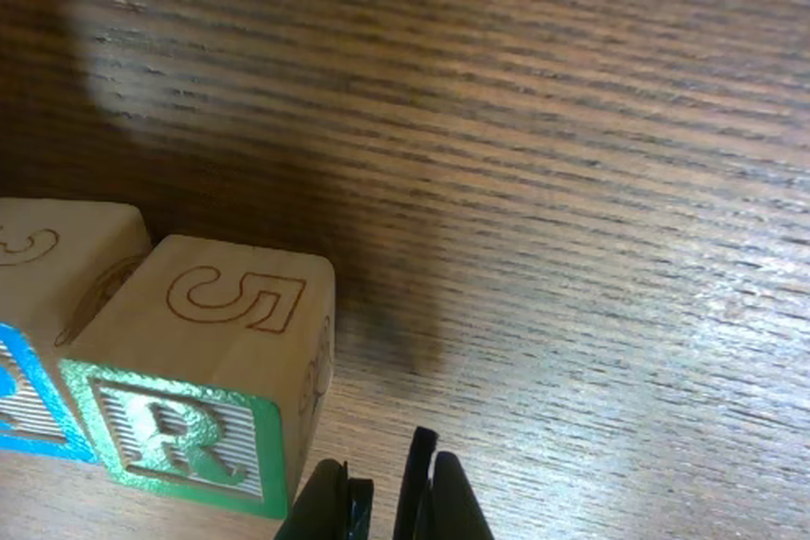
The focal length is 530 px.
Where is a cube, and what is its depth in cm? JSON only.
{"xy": [195, 366], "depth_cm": 6.7}
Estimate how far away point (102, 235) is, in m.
0.081
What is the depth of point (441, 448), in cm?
11.3
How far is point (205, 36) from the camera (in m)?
0.069
